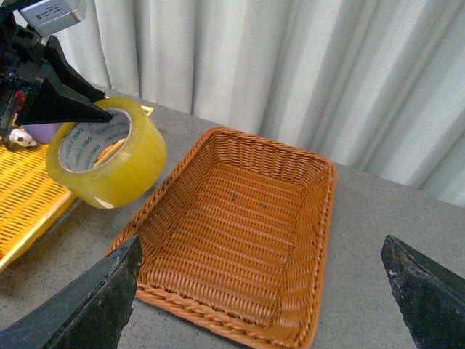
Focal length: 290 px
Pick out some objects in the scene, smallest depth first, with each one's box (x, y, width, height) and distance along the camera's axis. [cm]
brown woven basket: [109, 128, 227, 220], 42.5 cm
yellow plastic basket: [0, 145, 75, 127], 44.3 cm
small white toy: [8, 128, 29, 20], 50.0 cm

